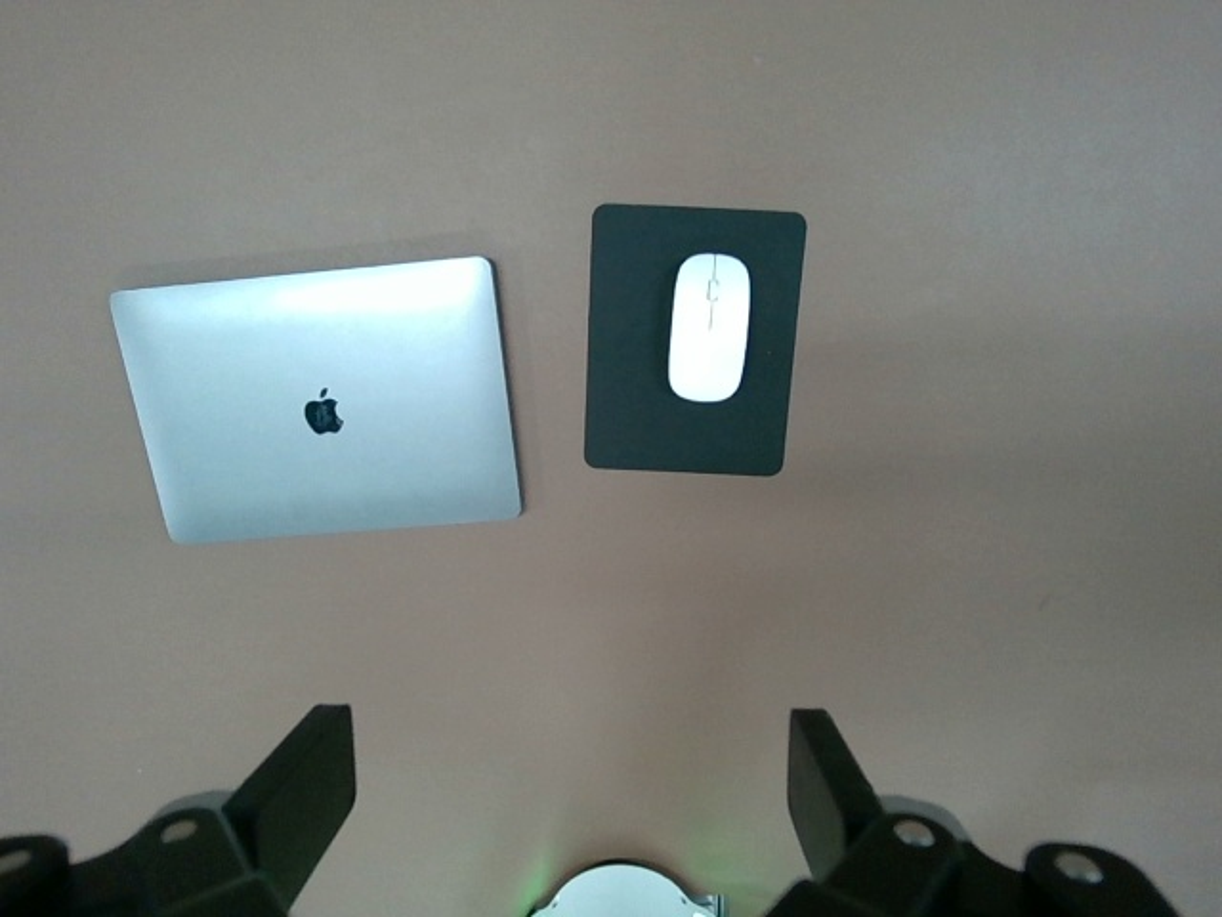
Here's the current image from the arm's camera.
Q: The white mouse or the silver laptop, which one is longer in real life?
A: silver laptop
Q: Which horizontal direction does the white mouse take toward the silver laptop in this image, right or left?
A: left
